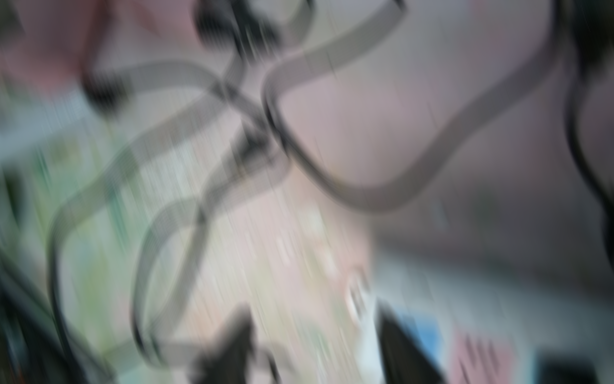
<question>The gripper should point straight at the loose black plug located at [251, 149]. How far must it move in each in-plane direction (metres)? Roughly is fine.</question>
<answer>0.05 m to the left, then 0.04 m up</answer>
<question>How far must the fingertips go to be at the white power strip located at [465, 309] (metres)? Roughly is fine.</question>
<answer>0.11 m</answer>
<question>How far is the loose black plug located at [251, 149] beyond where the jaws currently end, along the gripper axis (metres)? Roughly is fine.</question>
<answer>0.12 m</answer>
